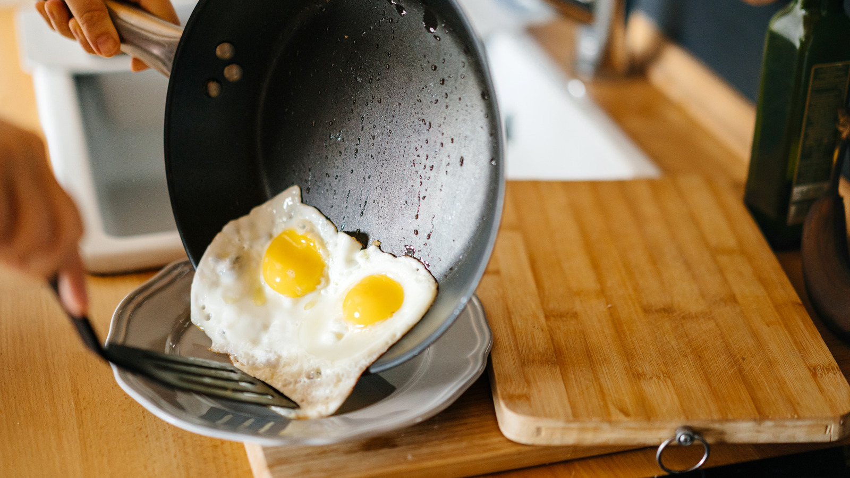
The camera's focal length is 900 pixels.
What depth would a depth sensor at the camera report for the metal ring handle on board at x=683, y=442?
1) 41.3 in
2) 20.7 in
2
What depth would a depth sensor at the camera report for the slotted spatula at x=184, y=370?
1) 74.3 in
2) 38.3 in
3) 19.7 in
3
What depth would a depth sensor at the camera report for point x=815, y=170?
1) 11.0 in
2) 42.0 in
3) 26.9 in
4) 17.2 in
3
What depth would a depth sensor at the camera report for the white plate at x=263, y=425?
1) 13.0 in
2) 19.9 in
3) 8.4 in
2
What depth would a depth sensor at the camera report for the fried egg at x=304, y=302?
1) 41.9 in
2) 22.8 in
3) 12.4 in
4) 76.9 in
2
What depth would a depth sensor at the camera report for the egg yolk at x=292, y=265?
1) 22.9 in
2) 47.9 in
1
